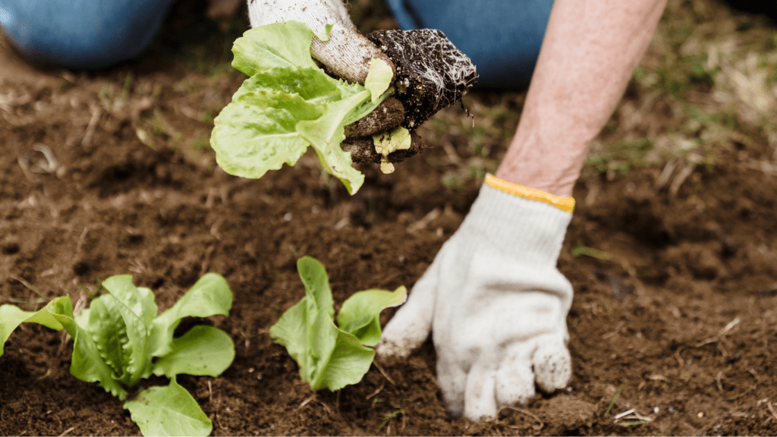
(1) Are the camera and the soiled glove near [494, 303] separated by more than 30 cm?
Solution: yes
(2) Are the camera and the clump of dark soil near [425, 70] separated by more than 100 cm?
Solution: no
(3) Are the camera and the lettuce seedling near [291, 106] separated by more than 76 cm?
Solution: no
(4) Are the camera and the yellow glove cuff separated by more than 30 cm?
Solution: yes
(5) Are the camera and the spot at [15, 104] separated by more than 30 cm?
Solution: yes
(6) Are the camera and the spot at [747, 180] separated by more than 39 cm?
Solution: yes
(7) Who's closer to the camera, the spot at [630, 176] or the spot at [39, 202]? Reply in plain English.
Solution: The spot at [39, 202] is in front.
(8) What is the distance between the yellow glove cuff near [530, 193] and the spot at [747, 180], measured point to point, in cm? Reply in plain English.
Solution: Looks like 42.1 cm.
